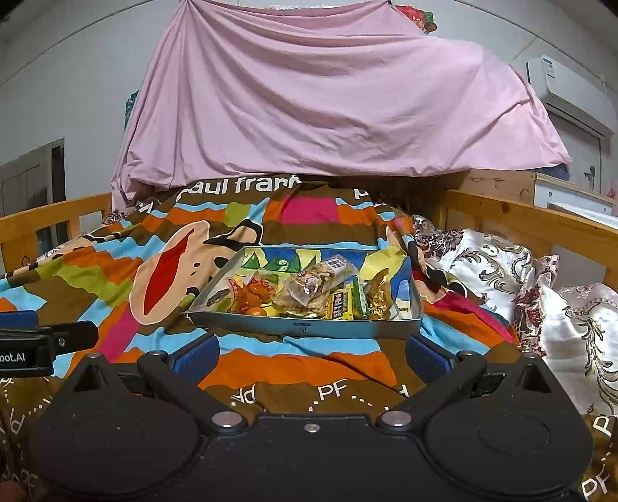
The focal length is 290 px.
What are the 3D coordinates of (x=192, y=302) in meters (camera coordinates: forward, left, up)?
(0.430, 0.192, -0.059)

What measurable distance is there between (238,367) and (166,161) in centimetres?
87.4

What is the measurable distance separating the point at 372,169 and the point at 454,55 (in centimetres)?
47.2

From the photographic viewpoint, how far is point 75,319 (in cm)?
32.7

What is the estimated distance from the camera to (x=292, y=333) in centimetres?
39.7

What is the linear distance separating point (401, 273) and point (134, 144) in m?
0.98

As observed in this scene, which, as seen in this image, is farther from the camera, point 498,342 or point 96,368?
point 498,342

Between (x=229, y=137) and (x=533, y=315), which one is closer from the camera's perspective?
(x=533, y=315)

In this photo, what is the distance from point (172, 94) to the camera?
0.89m

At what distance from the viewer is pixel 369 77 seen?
28.03 inches

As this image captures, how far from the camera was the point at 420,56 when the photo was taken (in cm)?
64.6

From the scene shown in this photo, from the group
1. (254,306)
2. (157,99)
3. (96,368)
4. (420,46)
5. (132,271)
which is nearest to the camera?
(96,368)

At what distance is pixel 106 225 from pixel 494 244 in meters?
0.95

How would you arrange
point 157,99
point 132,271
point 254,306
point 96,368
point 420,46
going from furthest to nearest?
point 157,99, point 420,46, point 132,271, point 254,306, point 96,368

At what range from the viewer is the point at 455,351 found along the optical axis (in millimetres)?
301

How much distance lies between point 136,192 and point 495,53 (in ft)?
5.80

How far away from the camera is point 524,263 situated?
38.8 centimetres

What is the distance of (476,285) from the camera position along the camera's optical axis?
41.5 cm

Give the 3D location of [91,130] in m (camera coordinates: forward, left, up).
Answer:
(1.010, 1.114, 0.680)

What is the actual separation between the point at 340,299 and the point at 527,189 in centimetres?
45.1

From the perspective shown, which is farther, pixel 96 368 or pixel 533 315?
pixel 533 315

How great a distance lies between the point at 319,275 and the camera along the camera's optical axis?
1.445 ft

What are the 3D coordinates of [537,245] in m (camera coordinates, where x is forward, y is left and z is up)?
(0.402, -0.404, 0.037)
